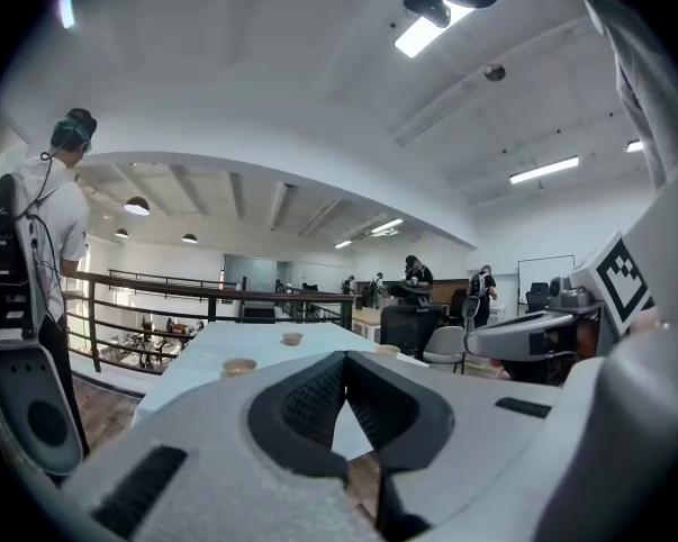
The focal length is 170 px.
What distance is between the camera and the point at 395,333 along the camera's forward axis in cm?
105.5

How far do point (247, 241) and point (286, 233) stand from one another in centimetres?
136.2

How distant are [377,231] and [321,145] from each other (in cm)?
349.1

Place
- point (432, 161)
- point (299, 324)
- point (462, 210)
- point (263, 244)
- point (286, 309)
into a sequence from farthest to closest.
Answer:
point (263, 244)
point (286, 309)
point (462, 210)
point (432, 161)
point (299, 324)

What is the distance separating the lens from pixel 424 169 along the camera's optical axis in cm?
251.6

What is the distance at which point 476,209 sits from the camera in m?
3.45

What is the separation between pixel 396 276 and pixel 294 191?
13.072ft

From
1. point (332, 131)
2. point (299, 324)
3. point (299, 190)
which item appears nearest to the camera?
point (299, 324)

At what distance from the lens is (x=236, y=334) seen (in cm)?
89.7

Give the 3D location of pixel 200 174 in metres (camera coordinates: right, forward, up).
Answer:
(-3.515, 3.305, 2.432)

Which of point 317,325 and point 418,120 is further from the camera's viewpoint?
point 418,120

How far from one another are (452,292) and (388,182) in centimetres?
358.5

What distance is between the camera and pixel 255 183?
404.9 cm

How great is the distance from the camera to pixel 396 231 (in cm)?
469.6

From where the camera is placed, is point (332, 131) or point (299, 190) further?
point (299, 190)

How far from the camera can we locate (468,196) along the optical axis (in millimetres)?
3232

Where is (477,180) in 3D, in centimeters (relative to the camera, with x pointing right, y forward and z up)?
(281.8, 265.4, 186.4)

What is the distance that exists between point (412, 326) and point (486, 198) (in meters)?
4.09

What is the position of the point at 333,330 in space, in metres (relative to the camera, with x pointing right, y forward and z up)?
(-0.043, 1.234, -0.442)

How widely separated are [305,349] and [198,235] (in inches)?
245.00

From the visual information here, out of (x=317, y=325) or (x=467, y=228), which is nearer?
(x=317, y=325)

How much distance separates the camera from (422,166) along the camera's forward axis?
249.4 centimetres

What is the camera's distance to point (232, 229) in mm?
5206
